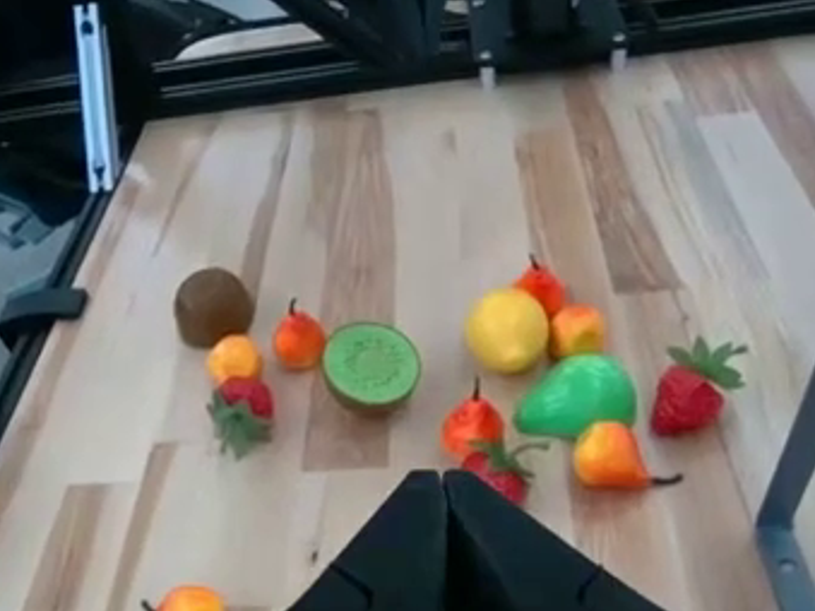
(1) Horizontal direction for moving the green pear to the small orange fruit at 231,357? (left/right)
Solution: left
(2) Please say whether the halved green kiwi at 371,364 appears left or right of the green pear in the photo.
Solution: left
(3) Is the halved green kiwi too big across to fit between gripper fingers set to 2 cm? Return a boolean.
Solution: true
